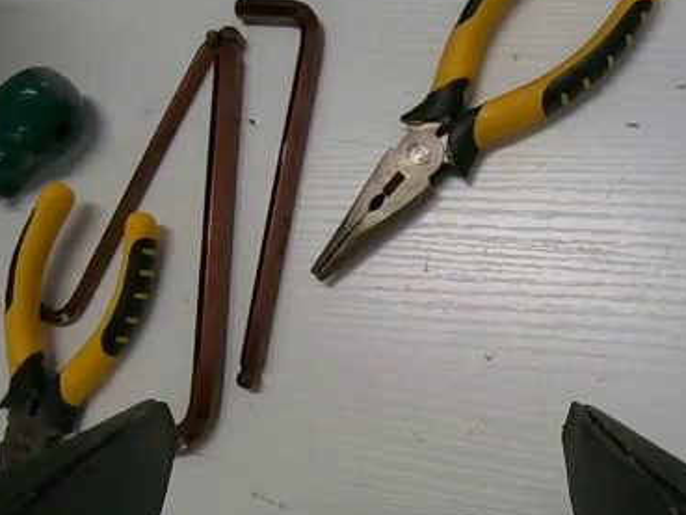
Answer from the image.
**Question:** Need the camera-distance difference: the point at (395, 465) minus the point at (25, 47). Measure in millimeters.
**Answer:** -97 mm

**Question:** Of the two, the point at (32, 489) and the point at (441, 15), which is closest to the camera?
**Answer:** the point at (32, 489)

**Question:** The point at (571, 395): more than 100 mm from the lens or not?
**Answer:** yes

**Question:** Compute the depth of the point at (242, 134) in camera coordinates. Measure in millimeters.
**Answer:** 314 mm

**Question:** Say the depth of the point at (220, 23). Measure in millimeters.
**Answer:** 329 mm

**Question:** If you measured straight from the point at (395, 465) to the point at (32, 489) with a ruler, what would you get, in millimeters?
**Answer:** 185 mm

